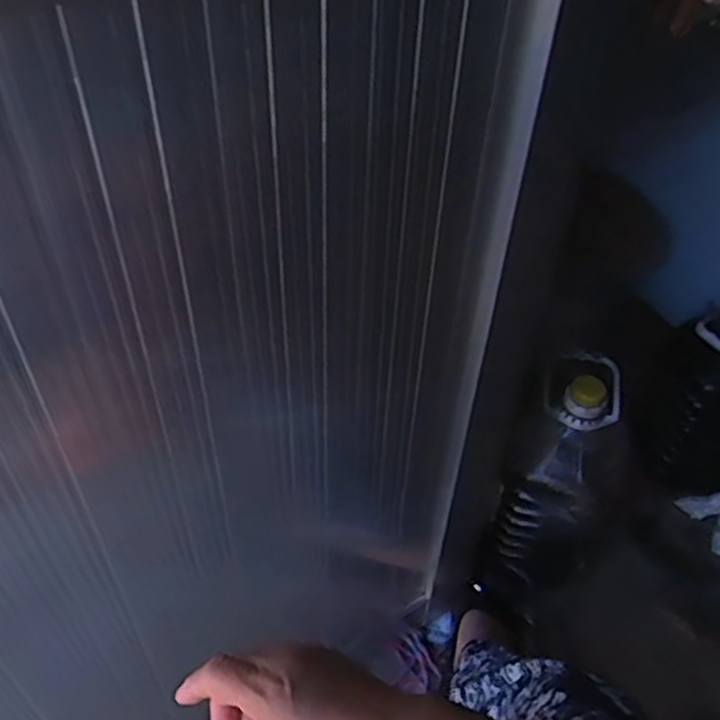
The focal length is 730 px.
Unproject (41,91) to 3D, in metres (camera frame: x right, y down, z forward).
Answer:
(-0.258, -0.217, 0.593)

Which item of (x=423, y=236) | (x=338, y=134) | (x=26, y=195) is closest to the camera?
(x=338, y=134)

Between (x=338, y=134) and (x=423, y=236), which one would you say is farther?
(x=423, y=236)

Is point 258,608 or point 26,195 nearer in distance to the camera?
point 26,195

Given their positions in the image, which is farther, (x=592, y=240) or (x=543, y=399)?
(x=592, y=240)

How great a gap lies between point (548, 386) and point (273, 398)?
0.319 meters

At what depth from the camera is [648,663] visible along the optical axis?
3.058ft

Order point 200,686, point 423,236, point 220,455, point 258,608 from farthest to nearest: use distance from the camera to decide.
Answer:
point 258,608 → point 220,455 → point 423,236 → point 200,686

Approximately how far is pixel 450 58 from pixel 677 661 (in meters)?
0.838

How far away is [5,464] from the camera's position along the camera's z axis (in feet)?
2.444

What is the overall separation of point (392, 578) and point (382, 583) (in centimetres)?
1.3

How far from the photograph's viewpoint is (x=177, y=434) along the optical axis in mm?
767

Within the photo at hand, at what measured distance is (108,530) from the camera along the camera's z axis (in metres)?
0.828

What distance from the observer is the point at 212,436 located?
762 millimetres

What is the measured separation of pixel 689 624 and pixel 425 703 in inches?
25.91

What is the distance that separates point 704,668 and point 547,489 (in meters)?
0.334

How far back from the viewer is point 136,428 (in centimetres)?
77.6

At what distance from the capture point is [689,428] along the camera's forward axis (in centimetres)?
104.6

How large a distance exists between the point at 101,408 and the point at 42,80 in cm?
33.6

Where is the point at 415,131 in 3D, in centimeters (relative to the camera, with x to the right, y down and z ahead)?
(3.1, -12.9, 41.4)

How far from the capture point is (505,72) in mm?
421

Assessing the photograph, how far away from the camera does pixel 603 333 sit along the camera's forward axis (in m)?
0.982

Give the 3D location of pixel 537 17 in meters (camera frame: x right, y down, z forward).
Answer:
(0.097, -0.187, 0.401)
